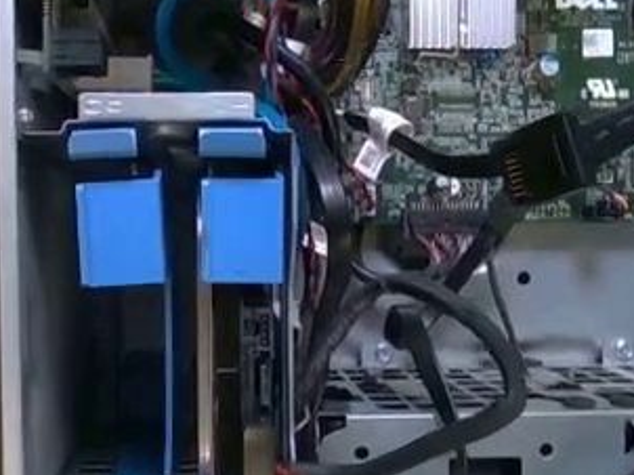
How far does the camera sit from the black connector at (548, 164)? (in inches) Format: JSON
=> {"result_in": 6}
